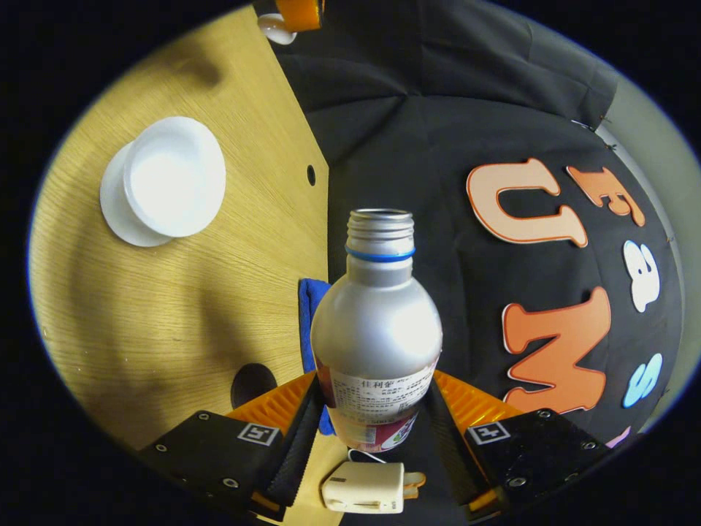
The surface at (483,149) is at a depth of 0.508 m.
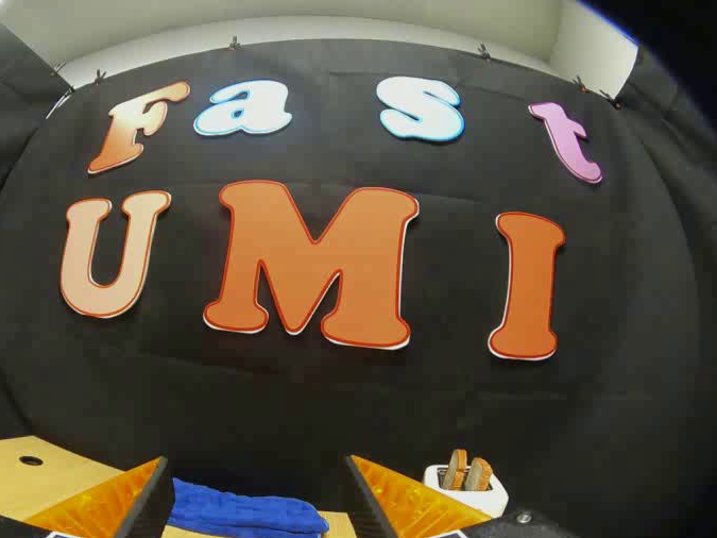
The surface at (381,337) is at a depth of 0.512 m.
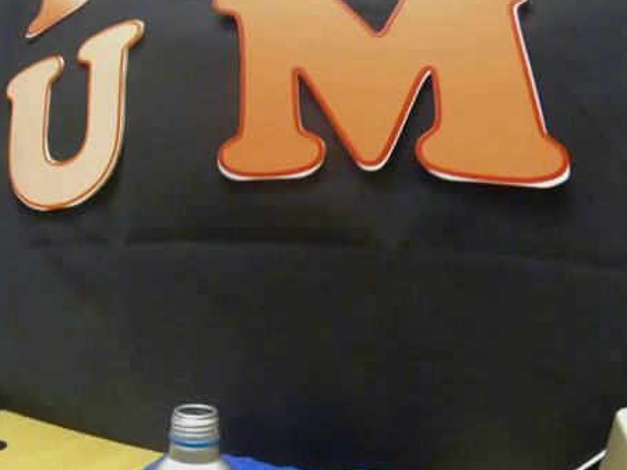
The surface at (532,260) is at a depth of 0.425 m.
